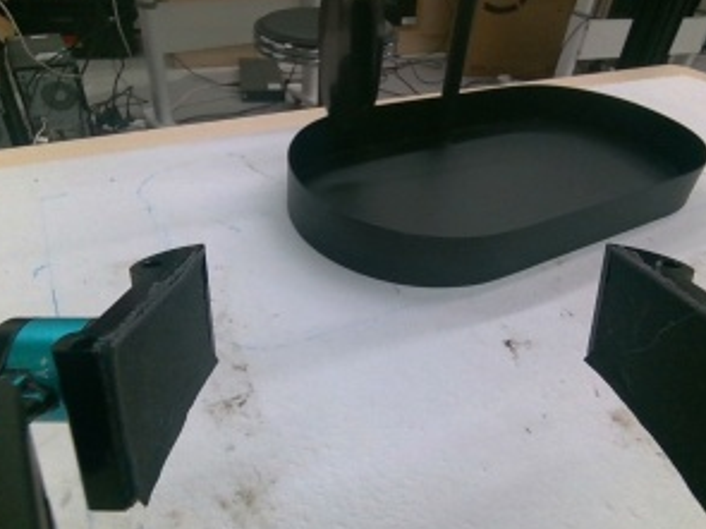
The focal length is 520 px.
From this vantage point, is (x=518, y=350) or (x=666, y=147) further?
(x=666, y=147)

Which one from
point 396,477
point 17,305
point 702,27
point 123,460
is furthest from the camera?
point 702,27

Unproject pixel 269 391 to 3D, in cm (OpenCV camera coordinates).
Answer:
(-3.2, 4.9, 19.9)

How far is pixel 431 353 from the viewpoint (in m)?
0.220

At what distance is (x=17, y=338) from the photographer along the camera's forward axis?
0.255 ft

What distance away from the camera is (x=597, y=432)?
19.4 centimetres

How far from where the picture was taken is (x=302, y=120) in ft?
1.346

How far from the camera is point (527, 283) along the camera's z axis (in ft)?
0.862

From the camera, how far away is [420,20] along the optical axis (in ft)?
8.888

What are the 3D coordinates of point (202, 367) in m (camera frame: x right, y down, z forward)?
(-0.028, 0.019, 0.098)

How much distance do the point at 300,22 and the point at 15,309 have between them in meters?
1.054

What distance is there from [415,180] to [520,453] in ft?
0.656

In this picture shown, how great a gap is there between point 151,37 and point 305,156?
1516 mm

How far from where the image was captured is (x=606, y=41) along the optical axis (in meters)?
2.073

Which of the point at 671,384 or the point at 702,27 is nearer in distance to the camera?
the point at 671,384

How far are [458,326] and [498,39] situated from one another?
2.582 m

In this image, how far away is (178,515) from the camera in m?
0.159

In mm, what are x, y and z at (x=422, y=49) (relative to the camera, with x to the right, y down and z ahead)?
(373, -1157, 2797)

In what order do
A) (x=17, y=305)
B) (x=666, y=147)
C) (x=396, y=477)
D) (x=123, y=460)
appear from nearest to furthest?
(x=123, y=460) < (x=396, y=477) < (x=17, y=305) < (x=666, y=147)

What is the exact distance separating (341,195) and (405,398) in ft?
0.505

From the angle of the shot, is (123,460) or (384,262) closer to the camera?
(123,460)

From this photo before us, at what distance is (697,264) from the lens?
28.7 cm

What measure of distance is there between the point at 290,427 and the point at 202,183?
188mm
